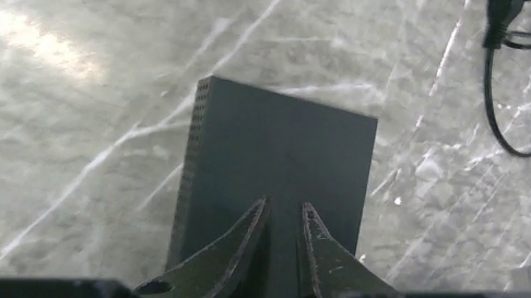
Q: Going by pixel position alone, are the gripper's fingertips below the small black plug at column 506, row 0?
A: Yes.
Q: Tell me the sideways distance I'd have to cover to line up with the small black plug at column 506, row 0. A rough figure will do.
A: Right 0.15 m.
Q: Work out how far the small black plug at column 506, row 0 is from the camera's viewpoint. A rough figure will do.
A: 0.30 m.
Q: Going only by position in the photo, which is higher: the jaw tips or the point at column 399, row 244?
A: The jaw tips.
